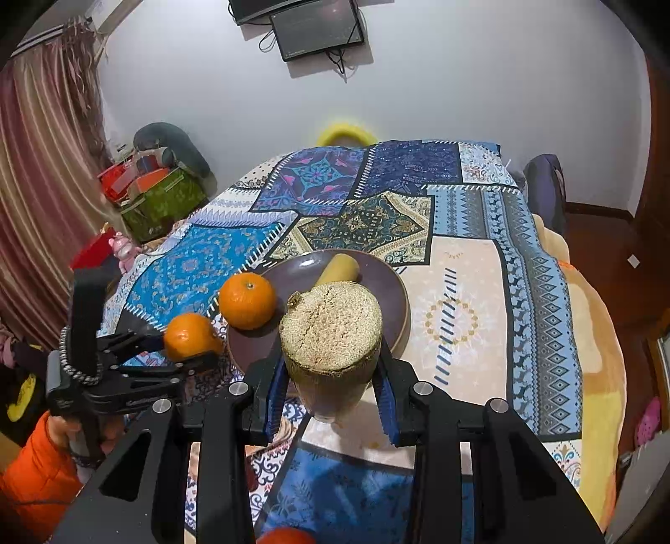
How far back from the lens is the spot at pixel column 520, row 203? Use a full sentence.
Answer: In camera coordinates, the spot at pixel column 520, row 203 has a depth of 13.1 in.
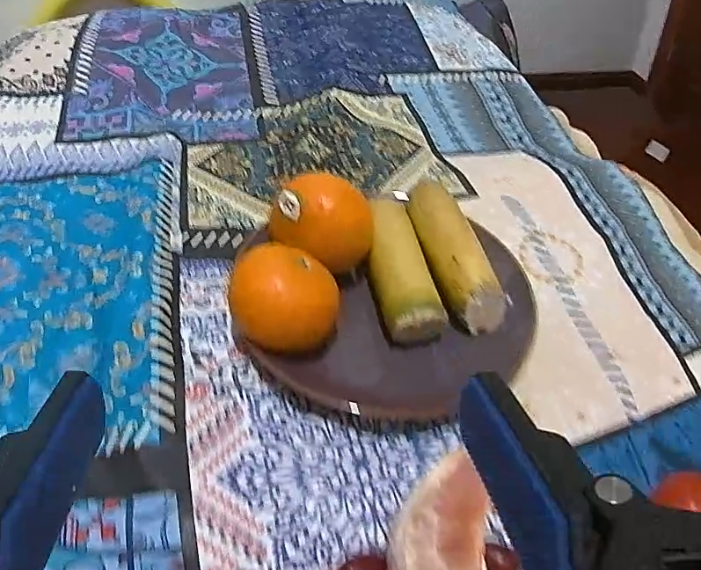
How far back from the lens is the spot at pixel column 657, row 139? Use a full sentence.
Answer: In camera coordinates, the spot at pixel column 657, row 139 has a depth of 71.1 in.
